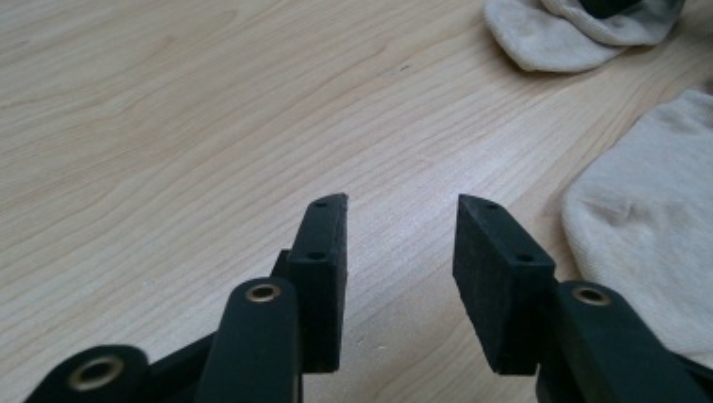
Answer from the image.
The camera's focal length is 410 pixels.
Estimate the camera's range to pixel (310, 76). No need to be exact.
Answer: 0.22 m
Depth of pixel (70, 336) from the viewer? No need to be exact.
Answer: 0.15 m
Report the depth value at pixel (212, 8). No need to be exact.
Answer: 0.27 m
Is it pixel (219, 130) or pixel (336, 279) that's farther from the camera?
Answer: pixel (219, 130)
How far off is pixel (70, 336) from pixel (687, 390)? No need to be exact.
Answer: 0.18 m
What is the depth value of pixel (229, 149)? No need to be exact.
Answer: 0.20 m
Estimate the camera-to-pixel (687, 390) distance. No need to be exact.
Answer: 0.05 m
